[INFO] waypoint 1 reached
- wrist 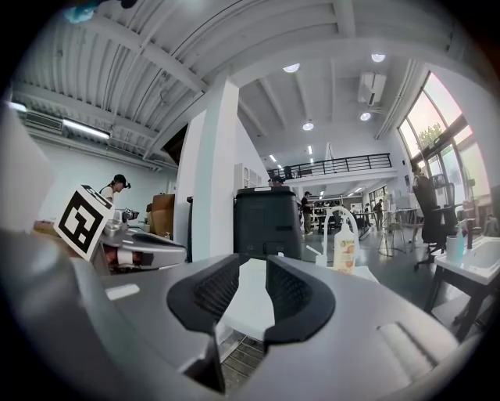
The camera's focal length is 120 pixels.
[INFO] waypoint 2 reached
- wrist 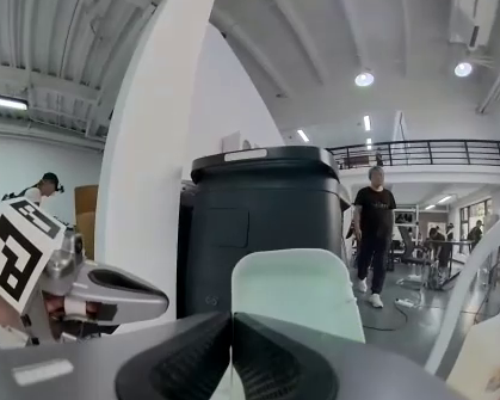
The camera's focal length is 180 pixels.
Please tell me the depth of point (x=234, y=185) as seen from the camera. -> 0.58 meters.
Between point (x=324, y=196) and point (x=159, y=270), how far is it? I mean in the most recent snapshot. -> 0.56 meters.
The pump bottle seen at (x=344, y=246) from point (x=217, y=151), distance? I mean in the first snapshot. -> 0.97 meters.
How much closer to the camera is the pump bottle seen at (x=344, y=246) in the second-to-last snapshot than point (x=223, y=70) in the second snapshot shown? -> 1.73 meters.
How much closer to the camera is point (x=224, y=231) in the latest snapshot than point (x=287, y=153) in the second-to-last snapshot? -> 5.44 meters.
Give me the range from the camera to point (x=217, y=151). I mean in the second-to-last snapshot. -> 0.83 meters.
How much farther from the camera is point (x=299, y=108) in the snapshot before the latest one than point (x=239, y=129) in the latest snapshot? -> 1.78 meters.
